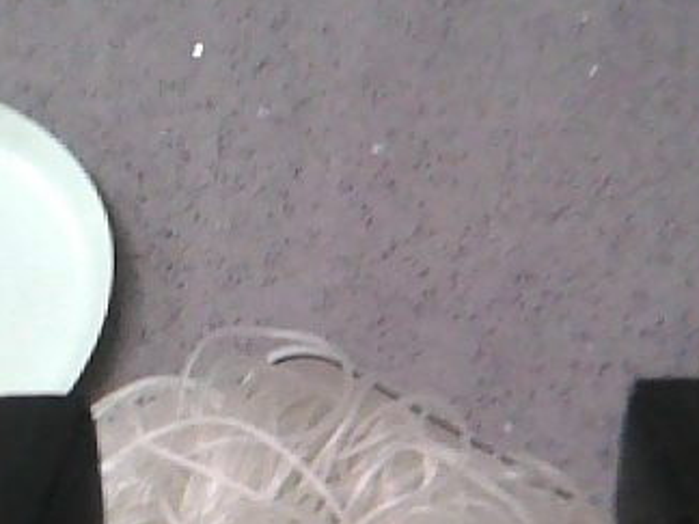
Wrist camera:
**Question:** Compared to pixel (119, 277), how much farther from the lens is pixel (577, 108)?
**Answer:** About 77mm.

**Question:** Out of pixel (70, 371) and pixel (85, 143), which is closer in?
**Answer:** Pixel (70, 371).

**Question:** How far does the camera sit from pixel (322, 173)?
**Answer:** About 443mm.

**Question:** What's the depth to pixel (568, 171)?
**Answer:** About 461mm.

